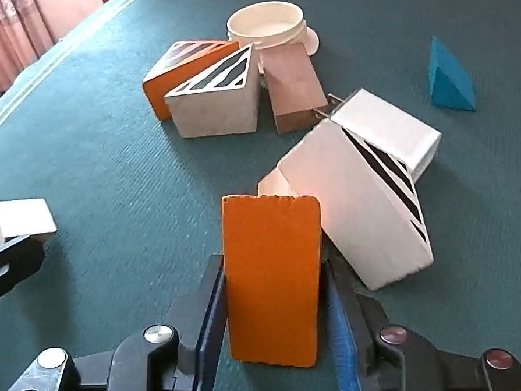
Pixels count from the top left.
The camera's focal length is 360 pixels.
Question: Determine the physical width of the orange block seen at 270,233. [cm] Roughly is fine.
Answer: ~3 centimetres

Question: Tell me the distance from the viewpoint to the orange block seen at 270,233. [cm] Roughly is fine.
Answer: ~10 centimetres

